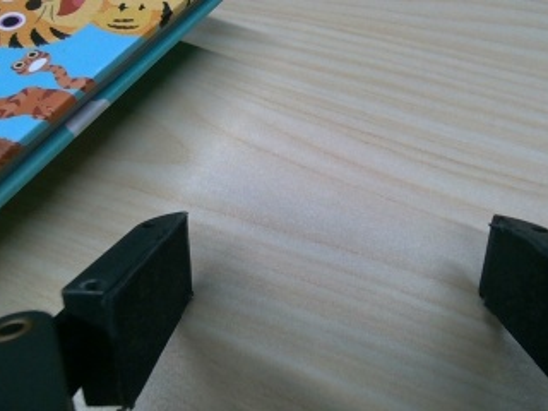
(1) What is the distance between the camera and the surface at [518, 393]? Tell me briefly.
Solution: The estimated depth of the surface at [518, 393] from the camera is 0.085 m.
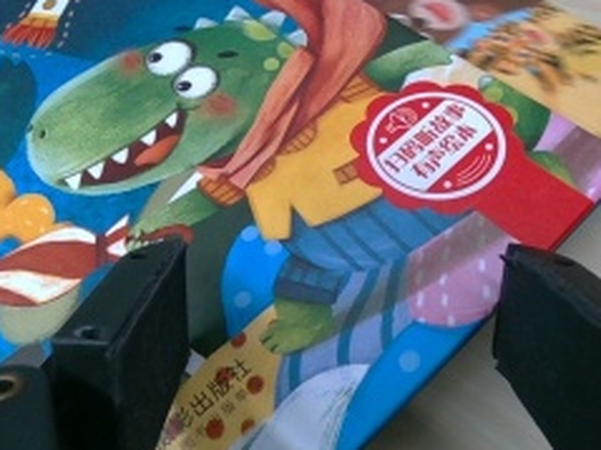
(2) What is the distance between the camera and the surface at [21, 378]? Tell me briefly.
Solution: The estimated depth of the surface at [21, 378] from the camera is 0.061 m.
